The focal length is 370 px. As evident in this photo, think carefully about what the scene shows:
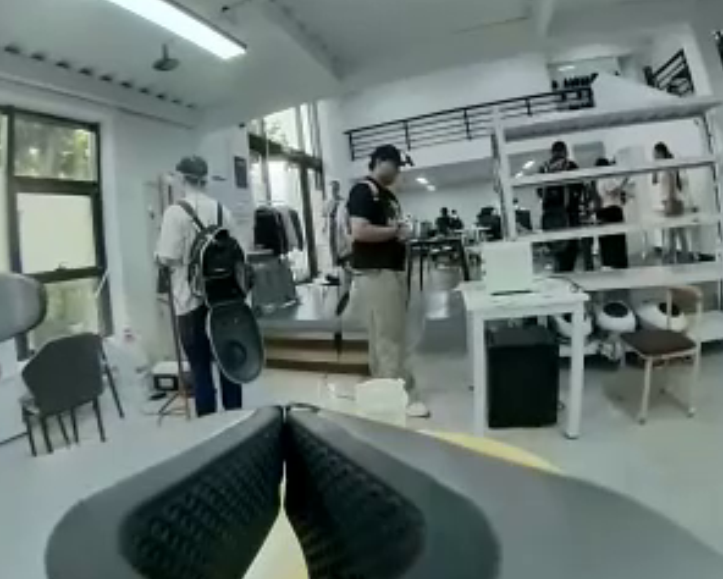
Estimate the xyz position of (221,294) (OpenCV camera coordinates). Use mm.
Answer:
(-763, 43, 1925)

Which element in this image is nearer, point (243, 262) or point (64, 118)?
point (243, 262)

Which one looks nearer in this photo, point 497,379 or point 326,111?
point 497,379

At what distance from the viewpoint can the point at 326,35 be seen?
2.64 metres

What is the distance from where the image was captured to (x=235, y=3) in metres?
1.77

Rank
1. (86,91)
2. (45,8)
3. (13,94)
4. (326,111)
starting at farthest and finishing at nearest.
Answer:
(326,111) → (86,91) → (13,94) → (45,8)

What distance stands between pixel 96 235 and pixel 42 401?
2137mm

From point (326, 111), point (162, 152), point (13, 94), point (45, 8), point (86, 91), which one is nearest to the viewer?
point (45, 8)

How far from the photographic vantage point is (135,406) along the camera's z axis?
2452 mm

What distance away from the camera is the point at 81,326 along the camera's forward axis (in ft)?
9.26

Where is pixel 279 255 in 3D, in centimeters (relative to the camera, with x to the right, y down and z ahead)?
(-116.5, -47.5, 516.3)

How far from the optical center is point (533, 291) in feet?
6.53

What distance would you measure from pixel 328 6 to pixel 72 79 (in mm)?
2283

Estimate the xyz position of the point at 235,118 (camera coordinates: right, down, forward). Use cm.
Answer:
(-139.9, -193.8, 369.3)

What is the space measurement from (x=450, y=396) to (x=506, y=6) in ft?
10.17

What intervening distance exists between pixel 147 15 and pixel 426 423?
290.6 cm

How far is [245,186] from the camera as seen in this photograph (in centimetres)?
479.7

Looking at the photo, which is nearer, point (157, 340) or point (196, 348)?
point (196, 348)

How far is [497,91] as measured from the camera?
6.26m

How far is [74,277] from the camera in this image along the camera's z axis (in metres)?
2.71

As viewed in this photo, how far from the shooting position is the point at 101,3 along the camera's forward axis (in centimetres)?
152.4

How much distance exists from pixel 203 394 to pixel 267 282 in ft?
8.71

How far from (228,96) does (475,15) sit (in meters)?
2.69
